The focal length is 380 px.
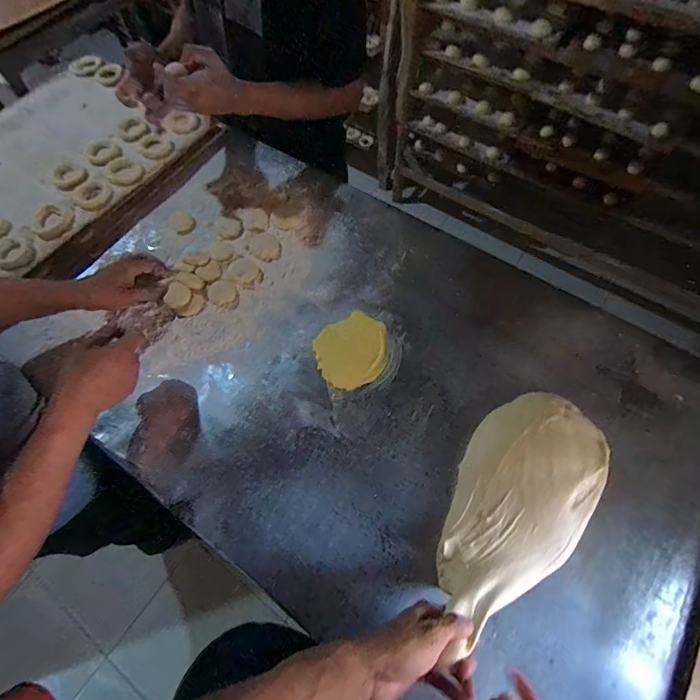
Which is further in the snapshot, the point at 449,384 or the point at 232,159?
the point at 232,159

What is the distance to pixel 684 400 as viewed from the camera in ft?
1.79

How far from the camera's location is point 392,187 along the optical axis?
1.84m

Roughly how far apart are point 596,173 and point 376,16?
3.040 feet

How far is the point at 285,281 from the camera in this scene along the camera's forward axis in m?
0.68

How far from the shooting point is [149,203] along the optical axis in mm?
771

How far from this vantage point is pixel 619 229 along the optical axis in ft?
4.31

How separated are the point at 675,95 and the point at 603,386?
1.03m

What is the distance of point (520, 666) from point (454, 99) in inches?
63.24

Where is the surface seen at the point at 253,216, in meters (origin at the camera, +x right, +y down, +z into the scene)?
(-0.185, -0.256, 0.732)

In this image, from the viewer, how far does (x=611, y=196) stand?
1.28 metres

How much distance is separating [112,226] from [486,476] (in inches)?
31.64

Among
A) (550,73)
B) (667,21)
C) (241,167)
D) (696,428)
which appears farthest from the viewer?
(550,73)

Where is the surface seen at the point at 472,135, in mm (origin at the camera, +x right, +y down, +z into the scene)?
(464, -810, 1447)

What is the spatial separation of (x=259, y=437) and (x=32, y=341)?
1.394ft

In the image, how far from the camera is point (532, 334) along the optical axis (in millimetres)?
622

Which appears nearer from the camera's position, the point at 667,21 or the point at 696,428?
the point at 696,428

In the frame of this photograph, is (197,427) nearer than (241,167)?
Yes

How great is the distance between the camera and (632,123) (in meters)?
1.15

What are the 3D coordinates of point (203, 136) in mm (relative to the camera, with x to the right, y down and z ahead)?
(-308, -448, 804)

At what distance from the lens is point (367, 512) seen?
1.685ft

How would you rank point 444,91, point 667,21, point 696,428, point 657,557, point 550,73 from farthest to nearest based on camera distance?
point 444,91
point 550,73
point 667,21
point 696,428
point 657,557

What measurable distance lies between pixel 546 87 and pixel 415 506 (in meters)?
1.38
